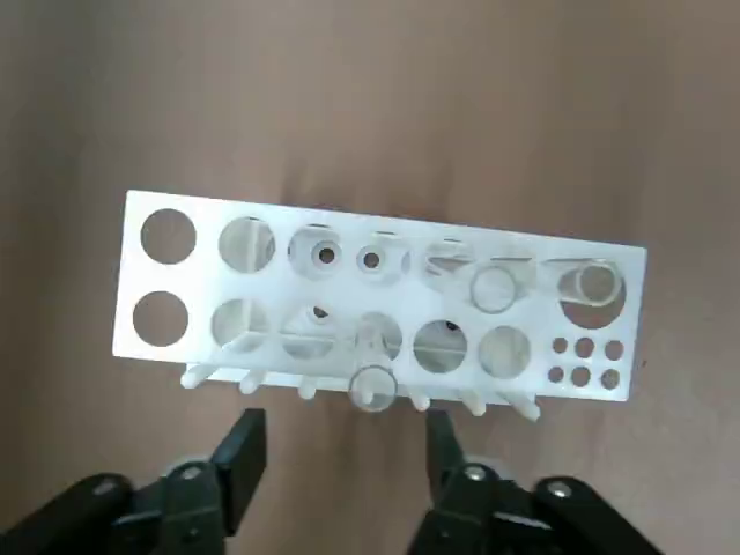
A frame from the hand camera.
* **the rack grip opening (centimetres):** 8
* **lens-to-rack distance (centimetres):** 19
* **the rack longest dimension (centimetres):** 22
